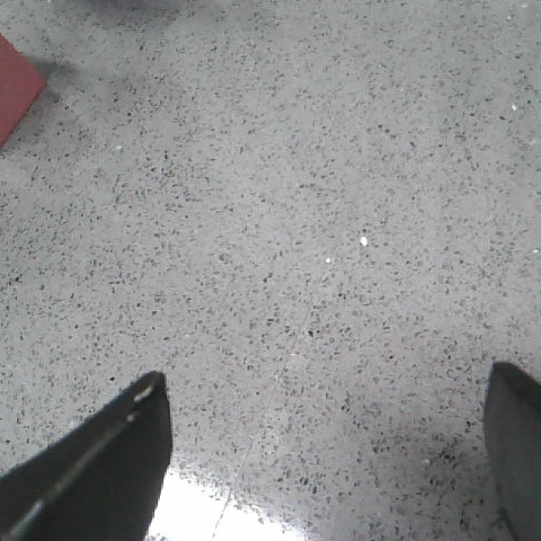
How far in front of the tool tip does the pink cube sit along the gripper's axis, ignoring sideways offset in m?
0.261 metres
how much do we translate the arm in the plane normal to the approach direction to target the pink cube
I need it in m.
left 0.202 metres, up 0.050 metres
